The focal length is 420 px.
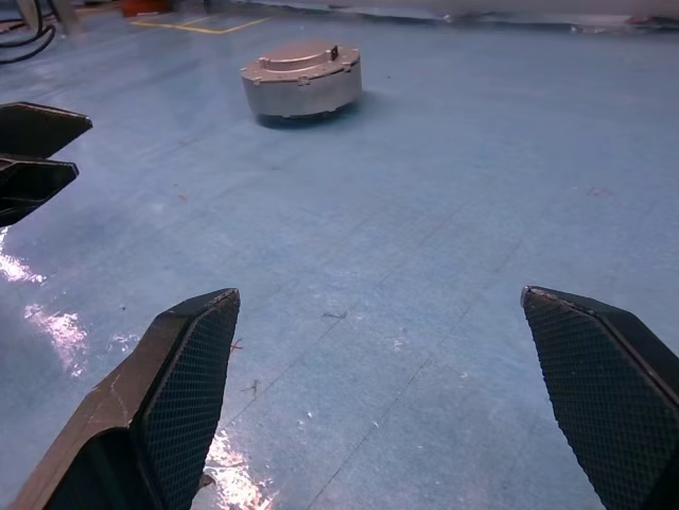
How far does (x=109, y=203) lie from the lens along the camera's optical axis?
0.29 meters

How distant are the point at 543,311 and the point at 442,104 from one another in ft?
1.00

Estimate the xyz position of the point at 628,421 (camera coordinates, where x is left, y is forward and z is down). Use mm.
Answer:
(-47, 66, 26)

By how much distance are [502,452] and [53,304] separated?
21.4 centimetres

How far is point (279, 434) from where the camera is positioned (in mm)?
149

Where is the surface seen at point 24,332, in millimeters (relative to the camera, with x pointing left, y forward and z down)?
(148, 198, 36)

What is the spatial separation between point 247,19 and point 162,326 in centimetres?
84.4

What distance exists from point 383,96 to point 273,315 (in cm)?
27.4

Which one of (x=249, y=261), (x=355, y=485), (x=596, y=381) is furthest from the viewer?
(x=249, y=261)

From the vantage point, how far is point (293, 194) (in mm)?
273

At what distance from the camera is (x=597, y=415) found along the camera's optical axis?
0.07 metres

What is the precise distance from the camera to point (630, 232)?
8.61 inches

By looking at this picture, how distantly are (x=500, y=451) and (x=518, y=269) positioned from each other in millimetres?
94

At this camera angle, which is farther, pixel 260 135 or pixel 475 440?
pixel 260 135

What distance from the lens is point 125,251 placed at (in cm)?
24.0

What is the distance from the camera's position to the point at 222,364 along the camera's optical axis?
9.2 centimetres

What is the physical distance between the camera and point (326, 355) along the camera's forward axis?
6.83 inches

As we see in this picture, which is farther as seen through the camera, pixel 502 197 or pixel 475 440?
pixel 502 197

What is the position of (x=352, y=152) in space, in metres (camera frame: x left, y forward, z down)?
(-0.013, 0.309, -0.076)

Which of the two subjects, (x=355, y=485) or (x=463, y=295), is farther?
(x=463, y=295)

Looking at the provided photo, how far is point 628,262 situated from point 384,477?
15.6 cm

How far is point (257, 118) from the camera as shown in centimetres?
38.2

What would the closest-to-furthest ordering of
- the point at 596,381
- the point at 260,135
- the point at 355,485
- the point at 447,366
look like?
the point at 596,381 < the point at 355,485 < the point at 447,366 < the point at 260,135
